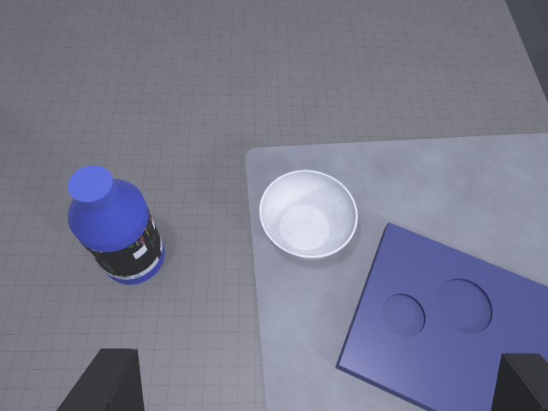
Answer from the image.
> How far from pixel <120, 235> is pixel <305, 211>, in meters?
0.19
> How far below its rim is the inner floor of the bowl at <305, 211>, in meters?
0.03
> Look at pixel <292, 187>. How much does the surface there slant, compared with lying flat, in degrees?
59
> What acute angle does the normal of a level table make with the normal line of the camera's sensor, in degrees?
28
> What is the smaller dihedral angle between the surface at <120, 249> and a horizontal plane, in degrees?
90
